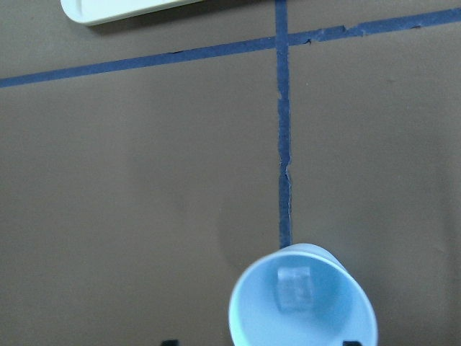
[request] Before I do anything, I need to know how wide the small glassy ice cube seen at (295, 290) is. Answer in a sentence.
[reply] To fit around the small glassy ice cube seen at (295, 290), the fingers should spread 2.6 centimetres.
